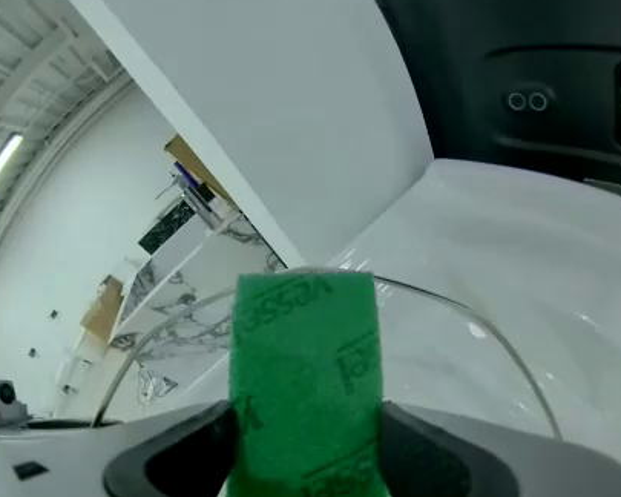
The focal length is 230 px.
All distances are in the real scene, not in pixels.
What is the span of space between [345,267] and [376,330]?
0.12 metres

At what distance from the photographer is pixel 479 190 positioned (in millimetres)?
204

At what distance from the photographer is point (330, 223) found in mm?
253

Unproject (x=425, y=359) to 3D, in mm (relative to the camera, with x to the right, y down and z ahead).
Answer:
(102, 93, 174)

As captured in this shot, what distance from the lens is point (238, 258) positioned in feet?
1.72

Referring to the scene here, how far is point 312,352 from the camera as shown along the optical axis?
97 mm

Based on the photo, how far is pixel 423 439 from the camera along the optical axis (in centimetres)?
5.8

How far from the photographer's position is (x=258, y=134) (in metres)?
0.19

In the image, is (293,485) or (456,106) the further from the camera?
(456,106)

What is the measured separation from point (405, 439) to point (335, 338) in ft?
0.17

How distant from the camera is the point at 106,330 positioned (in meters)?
2.42

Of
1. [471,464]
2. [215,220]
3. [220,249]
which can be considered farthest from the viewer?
[215,220]

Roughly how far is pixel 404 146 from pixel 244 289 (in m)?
0.27

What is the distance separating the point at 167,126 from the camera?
9.258 feet

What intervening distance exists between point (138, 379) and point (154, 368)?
1743 mm

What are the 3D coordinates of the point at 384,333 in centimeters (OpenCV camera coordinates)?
(6.7, 7.4, 19.2)

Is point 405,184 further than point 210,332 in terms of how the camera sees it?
No

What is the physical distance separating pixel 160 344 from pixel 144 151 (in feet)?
11.18

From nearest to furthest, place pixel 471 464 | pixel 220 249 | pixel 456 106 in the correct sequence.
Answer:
pixel 471 464
pixel 456 106
pixel 220 249

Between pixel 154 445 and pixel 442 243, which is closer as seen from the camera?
pixel 154 445

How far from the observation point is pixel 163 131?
2.81 m

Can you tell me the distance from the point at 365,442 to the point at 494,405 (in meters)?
0.13

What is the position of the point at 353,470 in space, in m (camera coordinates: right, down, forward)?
(0.021, 0.100, 0.076)
